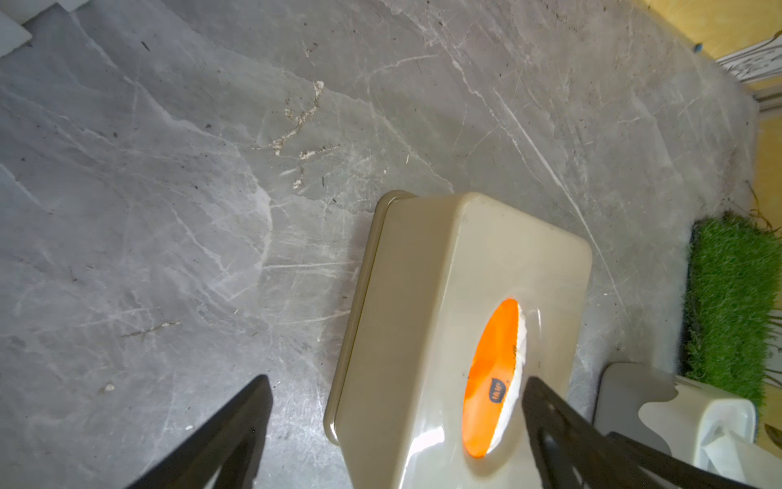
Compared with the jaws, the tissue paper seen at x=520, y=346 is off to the right.
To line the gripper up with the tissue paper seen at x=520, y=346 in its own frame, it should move 8 centimeters to the right and 5 centimeters down.
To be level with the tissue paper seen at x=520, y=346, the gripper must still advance 7 centimeters.
